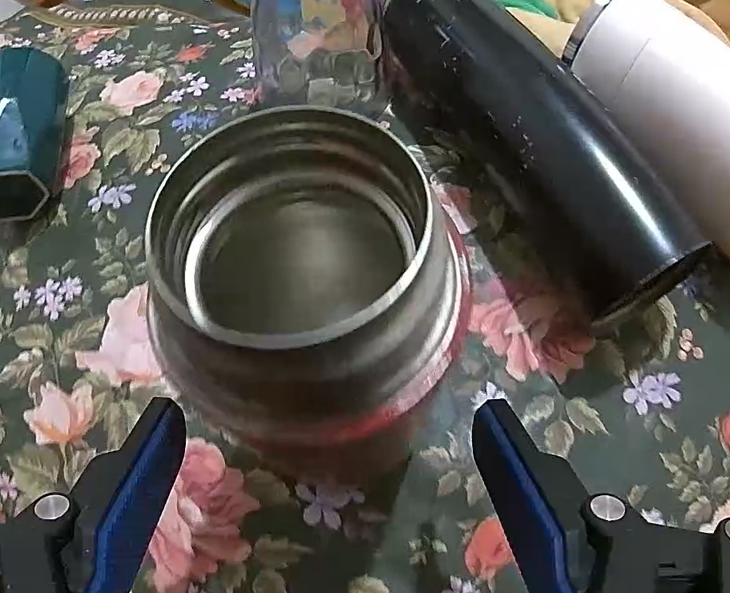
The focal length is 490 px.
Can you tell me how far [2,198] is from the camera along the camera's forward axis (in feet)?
0.667

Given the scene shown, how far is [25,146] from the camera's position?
19.7 cm

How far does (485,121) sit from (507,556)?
0.168 meters

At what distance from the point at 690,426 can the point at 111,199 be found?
0.295 metres

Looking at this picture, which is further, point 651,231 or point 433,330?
point 651,231

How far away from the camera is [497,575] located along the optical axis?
0.152 meters

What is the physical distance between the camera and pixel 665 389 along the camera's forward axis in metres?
0.179

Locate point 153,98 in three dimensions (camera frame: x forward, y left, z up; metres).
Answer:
(0.270, 0.130, 0.123)

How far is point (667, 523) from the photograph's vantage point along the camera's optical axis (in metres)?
0.155

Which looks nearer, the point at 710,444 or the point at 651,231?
the point at 651,231

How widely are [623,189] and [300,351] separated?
0.140 meters

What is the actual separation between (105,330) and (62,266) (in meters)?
0.050

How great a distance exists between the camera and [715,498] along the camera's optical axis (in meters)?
0.157

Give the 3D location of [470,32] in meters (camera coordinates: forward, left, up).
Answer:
(0.196, -0.049, 0.117)

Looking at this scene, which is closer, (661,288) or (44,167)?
(661,288)

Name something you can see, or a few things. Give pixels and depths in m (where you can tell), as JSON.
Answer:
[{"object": "green cup", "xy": [11, 139], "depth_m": 0.193}, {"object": "upright red flask", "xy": [306, 267]}]

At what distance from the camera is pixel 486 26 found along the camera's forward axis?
7.65 inches

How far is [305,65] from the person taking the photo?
210 mm
